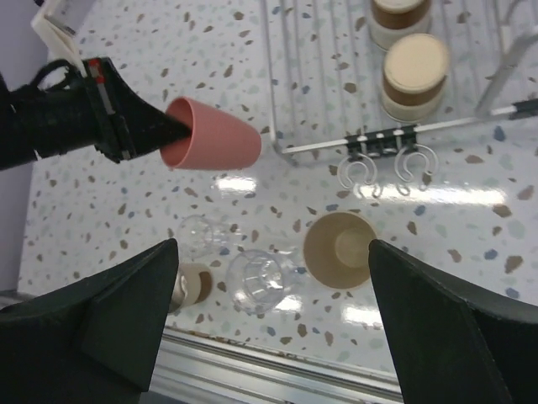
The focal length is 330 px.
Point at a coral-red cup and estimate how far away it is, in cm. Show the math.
Pixel: (223, 142)
Edge pixels: (207, 169), (216, 109)
Apparent size = √((216 − 207)² + (169 − 109)²) = 61 px
Actual size ≈ 6.7 cm
Distance from the camera = focal length × actual size / apparent size = 330 × 6.7 / 61 = 36.2 cm
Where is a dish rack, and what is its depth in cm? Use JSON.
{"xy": [324, 58], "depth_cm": 51.8}
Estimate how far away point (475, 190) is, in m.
0.43
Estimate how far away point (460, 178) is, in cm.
43.6
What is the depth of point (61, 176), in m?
0.70
